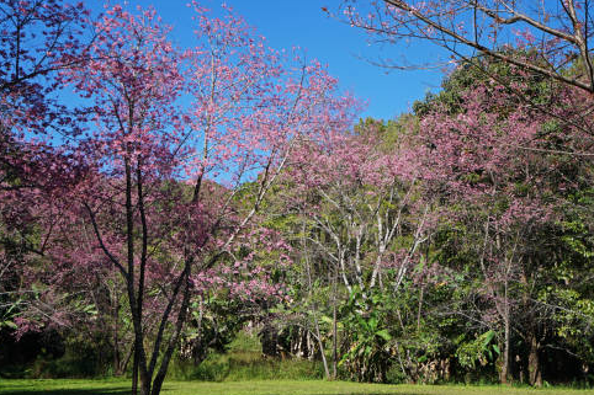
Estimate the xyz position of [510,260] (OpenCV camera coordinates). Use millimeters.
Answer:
(6036, 1768, 14791)

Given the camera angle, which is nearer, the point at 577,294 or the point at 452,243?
the point at 577,294

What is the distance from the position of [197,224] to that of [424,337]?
855 cm

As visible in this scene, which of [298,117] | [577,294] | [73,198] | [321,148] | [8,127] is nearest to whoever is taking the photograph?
[8,127]

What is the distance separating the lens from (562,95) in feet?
20.6

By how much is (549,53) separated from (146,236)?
6.13m

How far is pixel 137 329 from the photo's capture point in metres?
7.77

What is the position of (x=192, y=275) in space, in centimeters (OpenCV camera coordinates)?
(-187, 139, 922)

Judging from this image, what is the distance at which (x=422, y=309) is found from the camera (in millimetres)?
16085

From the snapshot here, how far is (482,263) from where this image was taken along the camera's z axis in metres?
14.6

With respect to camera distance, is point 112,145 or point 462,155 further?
point 462,155

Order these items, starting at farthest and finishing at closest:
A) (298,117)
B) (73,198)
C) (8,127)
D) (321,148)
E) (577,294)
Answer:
1. (321,148)
2. (577,294)
3. (298,117)
4. (73,198)
5. (8,127)

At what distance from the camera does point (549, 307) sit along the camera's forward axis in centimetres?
1438

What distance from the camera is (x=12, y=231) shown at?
1313 centimetres

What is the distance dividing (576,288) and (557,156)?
13.0 ft

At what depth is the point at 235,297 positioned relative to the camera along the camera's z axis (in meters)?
19.1

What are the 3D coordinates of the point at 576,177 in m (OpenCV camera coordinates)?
(8.67, -0.62, 16.24)

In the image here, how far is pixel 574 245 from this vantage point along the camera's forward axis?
15299mm

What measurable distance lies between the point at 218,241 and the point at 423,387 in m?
7.32

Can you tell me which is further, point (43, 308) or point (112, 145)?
point (43, 308)

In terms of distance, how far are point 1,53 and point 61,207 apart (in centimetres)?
331

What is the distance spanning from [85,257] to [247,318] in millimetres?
8494

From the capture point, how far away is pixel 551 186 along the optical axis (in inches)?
638
